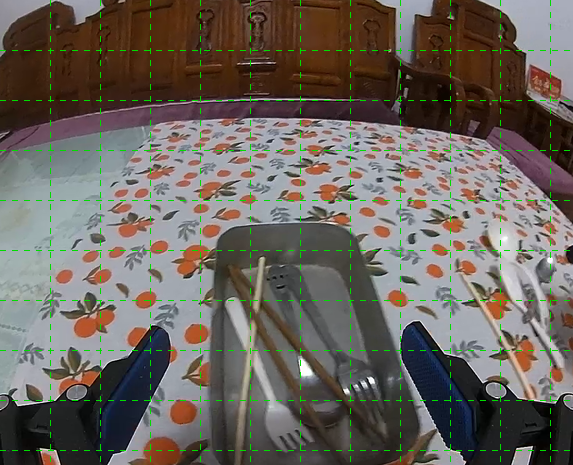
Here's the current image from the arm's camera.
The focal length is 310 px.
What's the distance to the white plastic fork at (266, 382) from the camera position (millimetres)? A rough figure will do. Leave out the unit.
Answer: 211
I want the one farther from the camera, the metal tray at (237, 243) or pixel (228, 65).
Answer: pixel (228, 65)
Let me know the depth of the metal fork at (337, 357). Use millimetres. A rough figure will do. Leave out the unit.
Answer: 231
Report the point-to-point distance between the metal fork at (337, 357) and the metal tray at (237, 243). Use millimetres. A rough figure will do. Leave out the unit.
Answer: 134
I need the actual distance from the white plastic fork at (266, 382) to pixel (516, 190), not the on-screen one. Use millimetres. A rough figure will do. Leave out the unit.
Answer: 594
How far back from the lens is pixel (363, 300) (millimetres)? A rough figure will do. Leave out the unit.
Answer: 250
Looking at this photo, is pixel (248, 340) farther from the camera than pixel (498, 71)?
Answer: nope
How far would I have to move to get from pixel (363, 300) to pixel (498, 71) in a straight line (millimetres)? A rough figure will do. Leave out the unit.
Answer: 1607
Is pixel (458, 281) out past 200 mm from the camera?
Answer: yep
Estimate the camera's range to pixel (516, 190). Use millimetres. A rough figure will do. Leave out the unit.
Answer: 493
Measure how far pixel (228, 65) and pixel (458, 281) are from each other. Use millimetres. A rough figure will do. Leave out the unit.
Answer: 1198
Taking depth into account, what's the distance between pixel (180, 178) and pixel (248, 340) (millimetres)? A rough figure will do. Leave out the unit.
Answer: 299
